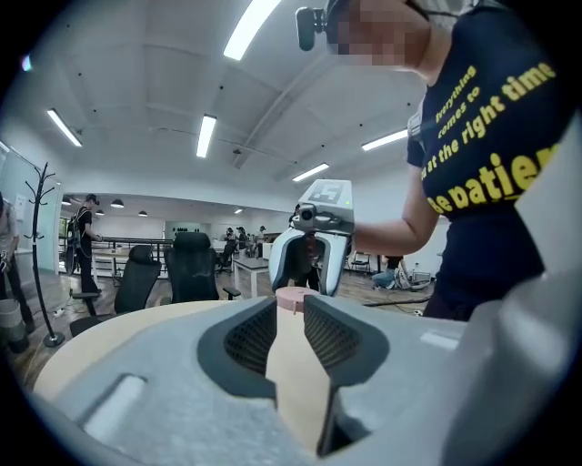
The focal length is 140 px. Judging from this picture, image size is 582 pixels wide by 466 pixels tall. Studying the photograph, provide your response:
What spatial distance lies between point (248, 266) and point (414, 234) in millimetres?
1757

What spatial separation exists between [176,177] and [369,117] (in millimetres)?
4813

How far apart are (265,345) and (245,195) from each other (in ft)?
14.966

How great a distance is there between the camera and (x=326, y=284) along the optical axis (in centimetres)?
13.7

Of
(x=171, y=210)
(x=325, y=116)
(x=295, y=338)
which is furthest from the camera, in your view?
(x=171, y=210)

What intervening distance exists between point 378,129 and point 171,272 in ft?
13.617

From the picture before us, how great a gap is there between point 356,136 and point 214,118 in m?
2.924

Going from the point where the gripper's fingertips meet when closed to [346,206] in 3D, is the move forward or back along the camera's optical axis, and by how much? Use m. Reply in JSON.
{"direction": "forward", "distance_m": 0.083}

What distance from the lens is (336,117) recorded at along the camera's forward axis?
2237 millimetres

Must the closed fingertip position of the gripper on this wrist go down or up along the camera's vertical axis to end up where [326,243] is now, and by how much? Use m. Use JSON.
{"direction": "up", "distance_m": 0.033}

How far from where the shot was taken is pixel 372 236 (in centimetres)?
27.4

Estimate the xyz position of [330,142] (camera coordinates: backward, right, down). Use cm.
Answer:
(-296.1, 97.7, -212.0)

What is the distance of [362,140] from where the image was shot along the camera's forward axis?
8.870ft

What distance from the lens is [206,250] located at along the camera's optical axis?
4.077 feet

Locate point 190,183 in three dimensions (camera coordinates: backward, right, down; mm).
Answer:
(-3195, -2770, -1260)

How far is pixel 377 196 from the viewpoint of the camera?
11.060 feet

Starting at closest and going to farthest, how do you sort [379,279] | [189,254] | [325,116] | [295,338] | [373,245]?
[373,245] < [295,338] < [189,254] < [325,116] < [379,279]

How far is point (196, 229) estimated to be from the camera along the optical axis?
4040 mm

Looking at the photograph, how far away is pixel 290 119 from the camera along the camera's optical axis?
93.21 inches

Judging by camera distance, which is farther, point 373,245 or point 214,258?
point 214,258

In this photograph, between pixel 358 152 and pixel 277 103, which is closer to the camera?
pixel 277 103

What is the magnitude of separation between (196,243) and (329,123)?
10.398 ft

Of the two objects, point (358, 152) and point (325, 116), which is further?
point (358, 152)

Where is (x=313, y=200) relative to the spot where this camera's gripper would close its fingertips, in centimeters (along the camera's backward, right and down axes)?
(-11.0, 2.9, -10.0)

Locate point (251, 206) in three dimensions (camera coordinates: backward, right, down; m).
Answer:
(-4.338, -1.278, -0.742)

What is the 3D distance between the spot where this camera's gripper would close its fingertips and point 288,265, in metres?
0.089

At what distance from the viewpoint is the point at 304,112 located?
2.178 meters
